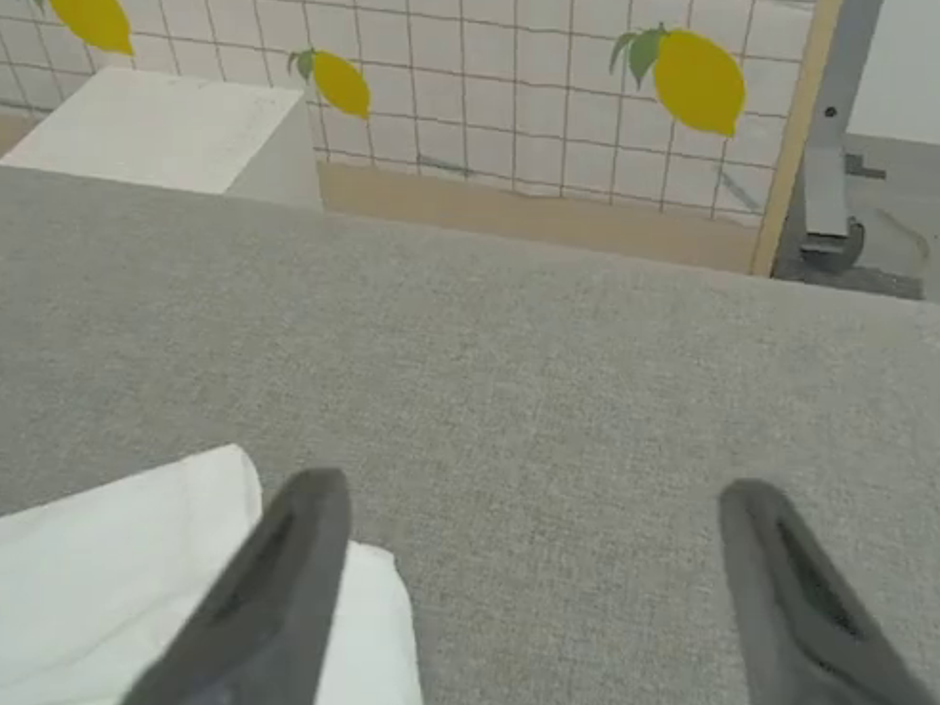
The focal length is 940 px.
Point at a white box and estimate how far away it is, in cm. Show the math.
Location: (155, 127)
Edges: (49, 113), (314, 151)
Apparent span = √((314 - 49)² + (151 - 113)²) = 268 px
Real span ≈ 25.1 cm
Depth = focal length × real span / apparent span = 940 × 25.1 / 268 = 88.0 cm
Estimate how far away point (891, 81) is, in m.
0.949
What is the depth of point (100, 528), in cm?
25.1
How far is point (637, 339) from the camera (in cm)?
35.4
